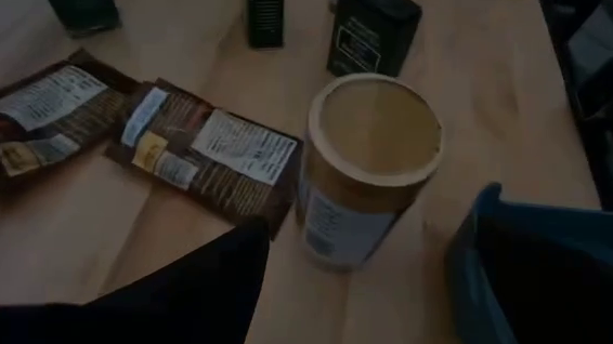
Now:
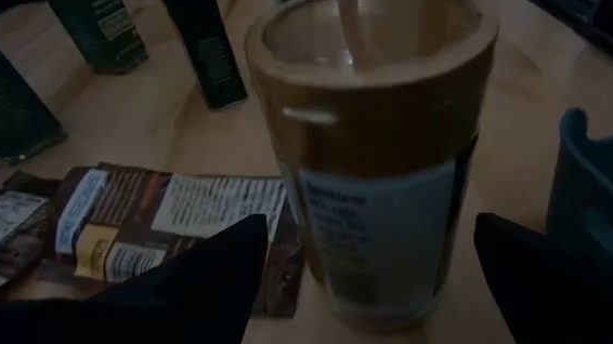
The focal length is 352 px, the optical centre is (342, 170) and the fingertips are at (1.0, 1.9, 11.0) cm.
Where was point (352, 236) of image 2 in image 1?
[329, 224]
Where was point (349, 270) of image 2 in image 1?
[319, 236]
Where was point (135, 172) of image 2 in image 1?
[188, 99]
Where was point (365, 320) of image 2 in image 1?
[318, 260]
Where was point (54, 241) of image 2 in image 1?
[121, 135]
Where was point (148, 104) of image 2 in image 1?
[196, 17]
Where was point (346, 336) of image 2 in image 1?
[303, 263]
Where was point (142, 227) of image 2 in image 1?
[185, 144]
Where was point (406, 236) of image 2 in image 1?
[357, 234]
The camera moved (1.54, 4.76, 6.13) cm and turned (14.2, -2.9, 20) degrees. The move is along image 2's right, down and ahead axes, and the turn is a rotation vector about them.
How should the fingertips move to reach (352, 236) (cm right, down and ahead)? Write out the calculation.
Same point in image 1: (329, 224)
Lens distortion: small
Corrected for the turn = (329, 224) rotated by (-14.2, 2.9, -20) degrees = (383, 315)
Shift in y = 315 − 236 = 79 px
Pixels from centre = 315 − 170 = 145 px
Depth = (focal length × move down − pixels from centre × move ahead) / shift = (352 × 4.76 − 145 × 6.13) / 79 = (1675.52 − 888.85) / 79 = 786.67 / 79 = 10.0 cm
Right of the camera = (x − centre x) × depth / focal length = (352 − 342) × 10.0 / 352 = 0.3 cm
Down from the camera = (y − centre y) × depth / focal length = (236 − 170) × 10.0 / 352 = 1.9 cm
From the fingertips = (right, down, depth) − fingertips = (0.3, 1.9, 10.0) − (1.0, 1.9, 11.0) = (-0.7, 0.0, -1.0) cm
Would the fingertips close on that exact spot? yes
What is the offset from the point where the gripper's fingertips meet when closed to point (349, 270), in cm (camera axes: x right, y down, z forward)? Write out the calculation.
Same point in image 1: (319, 236)
Lens distortion: small
Corrected for the turn = (319, 236) rotated by (-14.2, 2.9, -20) degrees = (377, 332)
Shift in y = 332 − 270 = 62 px
Pixels from centre = 332 − 170 = 162 px
Depth = (focal length × move down − pixels from centre × move ahead) / shift = (352 × 4.76 − 162 × 6.13) / 62 = (1675.52 − 993.06) / 62 = 682.46 / 62 = 11.0 cm
Right of the camera = (x − centre x) × depth / focal length = (349 − 342) × 11.0 / 352 = 0.2 cm
Down from the camera = (y − centre y) × depth / focal length = (270 − 170) × 11.0 / 352 = 3.1 cm
From the fingertips = (right, down, depth) − fingertips = (0.2, 3.1, 11.0) − (1.0, 1.9, 11.0) = (-0.8, 1.2, 0.0) cm
Would the fingertips close on that exact spot? maybe
